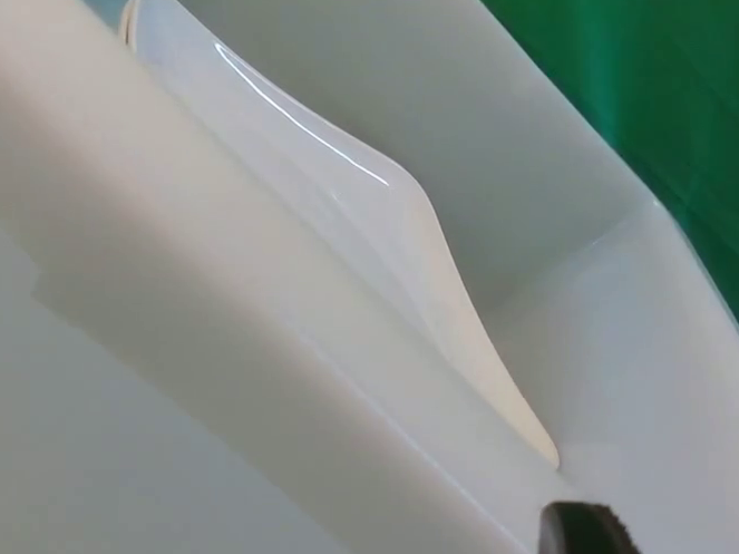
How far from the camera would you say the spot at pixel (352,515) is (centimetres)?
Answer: approximately 11.1 cm
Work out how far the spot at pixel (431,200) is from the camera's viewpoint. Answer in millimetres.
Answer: approximately 575 mm
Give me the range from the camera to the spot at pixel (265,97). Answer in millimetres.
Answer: approximately 487 mm
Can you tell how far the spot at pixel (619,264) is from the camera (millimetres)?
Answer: approximately 538 mm
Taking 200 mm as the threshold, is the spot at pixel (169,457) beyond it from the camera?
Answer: nope
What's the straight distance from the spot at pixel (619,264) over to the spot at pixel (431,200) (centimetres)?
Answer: approximately 11.0 cm
